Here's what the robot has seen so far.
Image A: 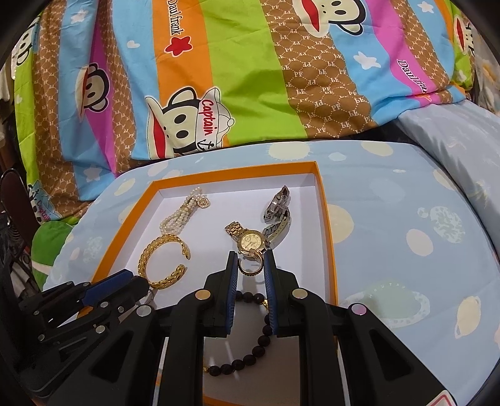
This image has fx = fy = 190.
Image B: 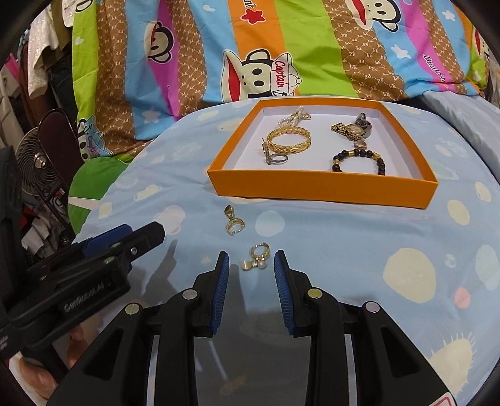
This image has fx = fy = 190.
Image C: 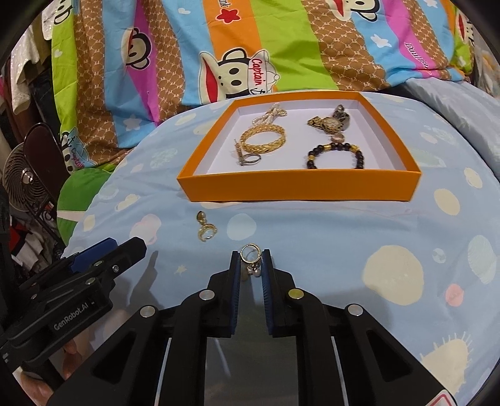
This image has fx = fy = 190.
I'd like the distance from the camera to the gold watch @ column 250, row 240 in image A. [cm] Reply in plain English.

The range from the camera to the gold watch @ column 250, row 240 in image A is 15.5 cm.

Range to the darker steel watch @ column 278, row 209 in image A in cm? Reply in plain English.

Seen from the camera, the darker steel watch @ column 278, row 209 in image A lies at a depth of 17.4 cm.

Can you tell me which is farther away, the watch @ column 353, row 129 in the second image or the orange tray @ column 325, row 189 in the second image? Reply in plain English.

Comparing the watch @ column 353, row 129 in the second image with the orange tray @ column 325, row 189 in the second image, the object at greater depth is the watch.

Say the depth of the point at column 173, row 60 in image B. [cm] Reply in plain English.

The picture puts the point at column 173, row 60 in image B at a depth of 47.7 cm.

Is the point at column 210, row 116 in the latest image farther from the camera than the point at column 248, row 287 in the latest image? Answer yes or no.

Yes

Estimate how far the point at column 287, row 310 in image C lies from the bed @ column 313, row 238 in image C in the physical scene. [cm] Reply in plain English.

The vector from the bed @ column 313, row 238 in image C to the point at column 287, row 310 in image C has a length of 7.2 cm.

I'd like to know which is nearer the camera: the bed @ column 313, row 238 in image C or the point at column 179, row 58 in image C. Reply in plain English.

Of the bed @ column 313, row 238 in image C and the point at column 179, row 58 in image C, nearest the camera position is the bed @ column 313, row 238 in image C.

